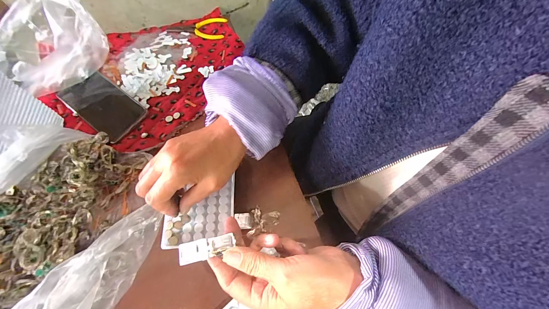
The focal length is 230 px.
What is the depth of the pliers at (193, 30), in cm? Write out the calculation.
Edges: (165, 30), (228, 21)
Real span parallel to the image plane ≈ 13.0 cm
Apparent span = sqrt((228 - 165)^2 + (30 - 21)^2) = 64 px
Distance from the camera = focal length * real span / apparent span = 230 * 13.0 / 64 = 46.7 cm
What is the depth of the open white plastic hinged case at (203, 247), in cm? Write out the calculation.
Edges: (179, 255), (236, 241)
Real span parallel to the image plane ≈ 6.0 cm
Apparent span = sqrt((236 - 179)^2 + (255 - 241)^2) = 59 px
Distance from the camera = focal length * real span / apparent span = 230 * 6.0 / 59 = 23.4 cm
